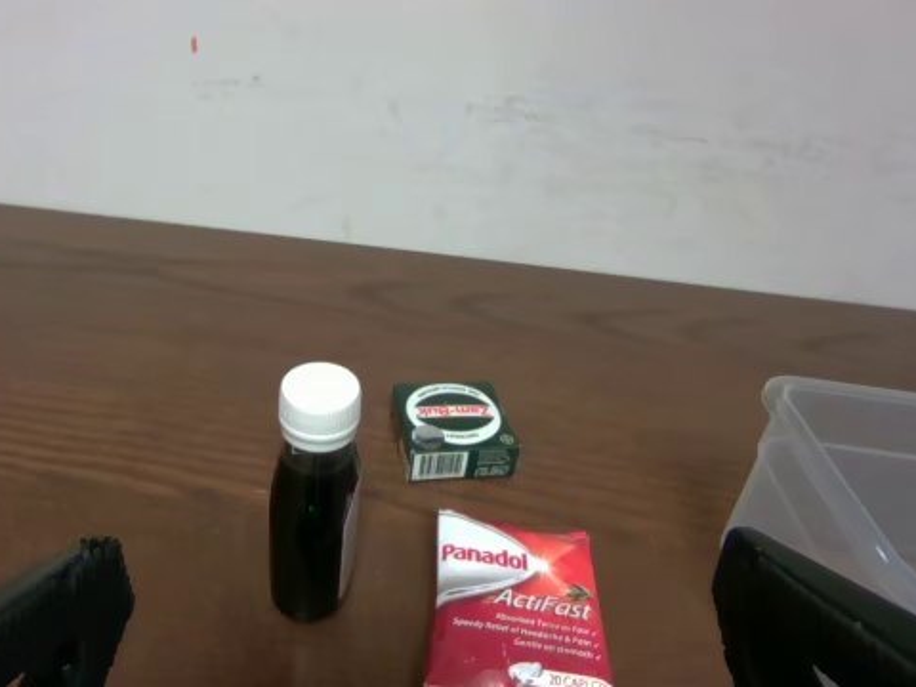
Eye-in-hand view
A puck slides from the bottle @ (315, 485) horizontally toward the right border of the image. Will it go over the image's central vertical line? yes
For the container @ (880, 485) to come early in a sideways sweep across the picture, which side should the sweep start on, left or right? right
If a robot used the bottle @ (315, 485)'s position as its estimate of where the packet @ (520, 638) is, which way would that estimate be off in the image, right or left? left
